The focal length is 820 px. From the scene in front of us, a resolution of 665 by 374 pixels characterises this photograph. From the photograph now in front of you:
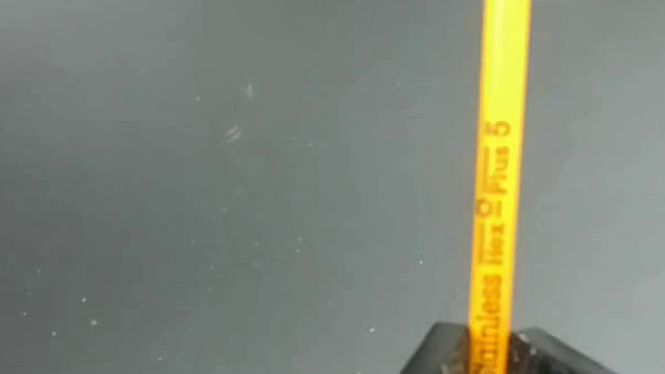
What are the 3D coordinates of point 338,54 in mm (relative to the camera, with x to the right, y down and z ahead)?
(3, -66, 423)

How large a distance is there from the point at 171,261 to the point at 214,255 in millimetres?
18

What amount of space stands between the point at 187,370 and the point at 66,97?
0.549 ft

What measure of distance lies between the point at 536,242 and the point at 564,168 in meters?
0.04

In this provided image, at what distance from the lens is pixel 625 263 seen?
0.34 metres

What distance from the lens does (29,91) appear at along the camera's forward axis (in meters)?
0.42

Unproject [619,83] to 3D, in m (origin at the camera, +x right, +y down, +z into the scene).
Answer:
(0.137, -0.049, 0.399)

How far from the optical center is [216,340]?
32.6cm

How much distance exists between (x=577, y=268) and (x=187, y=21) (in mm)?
239

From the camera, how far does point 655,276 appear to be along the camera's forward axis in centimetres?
33.2

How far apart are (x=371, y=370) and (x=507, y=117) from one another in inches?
7.09

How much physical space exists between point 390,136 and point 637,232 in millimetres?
118

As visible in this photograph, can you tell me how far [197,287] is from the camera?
34.2cm

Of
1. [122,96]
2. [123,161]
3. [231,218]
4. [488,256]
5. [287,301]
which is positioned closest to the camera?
[488,256]

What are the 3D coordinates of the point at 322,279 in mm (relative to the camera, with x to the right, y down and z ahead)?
(-4, 39, 341)

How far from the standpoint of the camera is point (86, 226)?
36.4 cm

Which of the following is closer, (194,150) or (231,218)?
(231,218)

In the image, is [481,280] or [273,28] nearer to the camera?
[481,280]

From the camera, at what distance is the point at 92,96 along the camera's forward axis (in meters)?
0.41

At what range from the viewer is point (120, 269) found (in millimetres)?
350

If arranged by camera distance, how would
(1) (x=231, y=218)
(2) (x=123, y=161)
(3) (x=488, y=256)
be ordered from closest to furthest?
(3) (x=488, y=256) → (1) (x=231, y=218) → (2) (x=123, y=161)

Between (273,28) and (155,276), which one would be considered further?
(273,28)

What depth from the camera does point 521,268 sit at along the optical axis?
33.8 centimetres
